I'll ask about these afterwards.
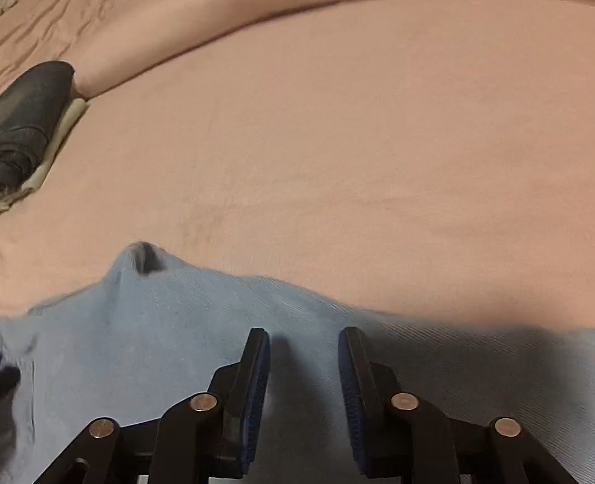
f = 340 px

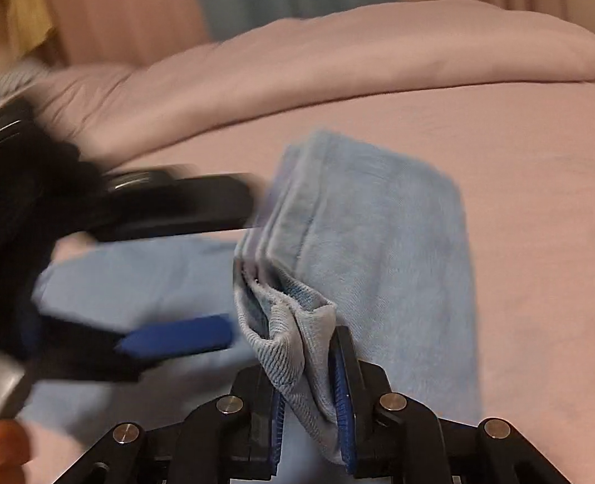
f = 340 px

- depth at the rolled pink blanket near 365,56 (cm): 47
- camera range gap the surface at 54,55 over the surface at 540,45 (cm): 80
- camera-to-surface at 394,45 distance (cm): 46
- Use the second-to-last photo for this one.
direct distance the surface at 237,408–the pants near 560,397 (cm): 10
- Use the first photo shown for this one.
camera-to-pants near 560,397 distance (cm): 8
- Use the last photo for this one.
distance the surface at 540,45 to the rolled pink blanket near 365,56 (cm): 32
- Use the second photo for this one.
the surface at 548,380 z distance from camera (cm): 12
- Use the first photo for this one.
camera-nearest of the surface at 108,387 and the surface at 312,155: surface at 108,387
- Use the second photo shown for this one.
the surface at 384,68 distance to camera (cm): 46
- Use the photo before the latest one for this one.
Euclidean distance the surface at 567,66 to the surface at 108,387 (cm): 34
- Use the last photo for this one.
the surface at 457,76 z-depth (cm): 44
